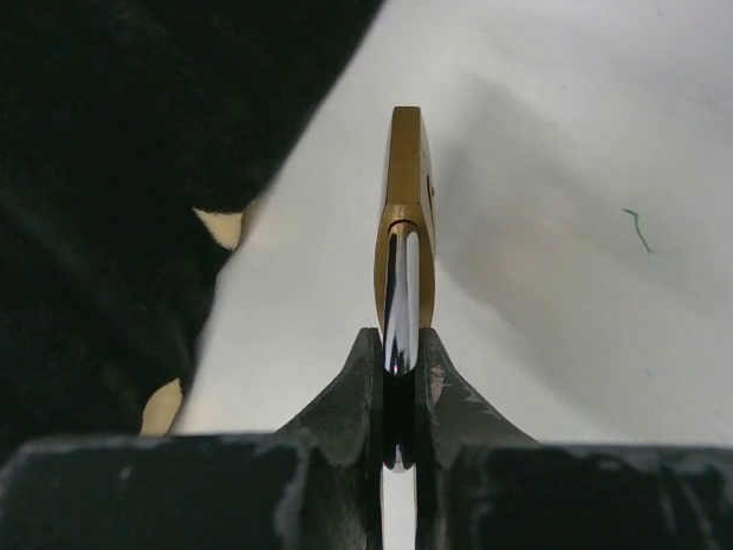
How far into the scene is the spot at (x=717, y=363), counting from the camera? 14.4 centimetres
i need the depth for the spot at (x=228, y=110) 23.3 centimetres
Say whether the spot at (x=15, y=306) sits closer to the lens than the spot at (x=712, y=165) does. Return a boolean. false
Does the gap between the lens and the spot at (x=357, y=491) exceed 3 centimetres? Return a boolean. true
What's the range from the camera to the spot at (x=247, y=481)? 3.4 centimetres
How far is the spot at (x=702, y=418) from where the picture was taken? 14.6 centimetres
